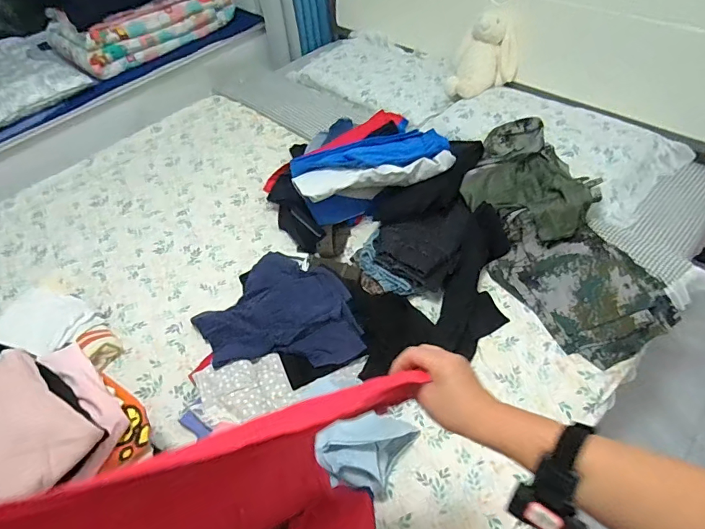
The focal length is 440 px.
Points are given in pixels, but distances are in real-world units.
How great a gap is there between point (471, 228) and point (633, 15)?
0.874 m

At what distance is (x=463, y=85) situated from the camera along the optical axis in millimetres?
1664

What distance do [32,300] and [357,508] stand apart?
1.143 m

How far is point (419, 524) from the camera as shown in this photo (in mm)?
827

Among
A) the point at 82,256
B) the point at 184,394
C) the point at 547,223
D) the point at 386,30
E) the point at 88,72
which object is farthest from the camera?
the point at 386,30

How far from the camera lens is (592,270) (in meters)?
1.112

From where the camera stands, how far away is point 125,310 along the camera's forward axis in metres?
1.177

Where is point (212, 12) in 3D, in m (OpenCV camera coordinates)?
(-0.635, -1.140, 1.977)

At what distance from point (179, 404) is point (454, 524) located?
0.644 m

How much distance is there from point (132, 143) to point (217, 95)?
1.351 ft

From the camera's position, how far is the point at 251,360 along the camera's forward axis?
1.033 metres

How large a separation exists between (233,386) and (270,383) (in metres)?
0.084

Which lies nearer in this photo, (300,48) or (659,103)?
(659,103)

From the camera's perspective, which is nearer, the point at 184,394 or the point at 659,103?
the point at 184,394

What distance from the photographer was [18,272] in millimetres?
1303

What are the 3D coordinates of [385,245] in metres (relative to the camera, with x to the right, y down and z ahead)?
(0.086, -0.049, 1.137)

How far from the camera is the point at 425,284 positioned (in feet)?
3.609

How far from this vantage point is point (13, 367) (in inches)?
30.11

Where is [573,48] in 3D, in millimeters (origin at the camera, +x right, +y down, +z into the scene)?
(764, -746, 1505)

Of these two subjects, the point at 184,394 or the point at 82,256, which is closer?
the point at 184,394

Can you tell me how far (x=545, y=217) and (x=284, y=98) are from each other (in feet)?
3.980

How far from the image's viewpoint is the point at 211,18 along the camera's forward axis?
6.512ft

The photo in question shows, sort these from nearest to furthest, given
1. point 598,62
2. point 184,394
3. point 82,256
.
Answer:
point 184,394, point 82,256, point 598,62
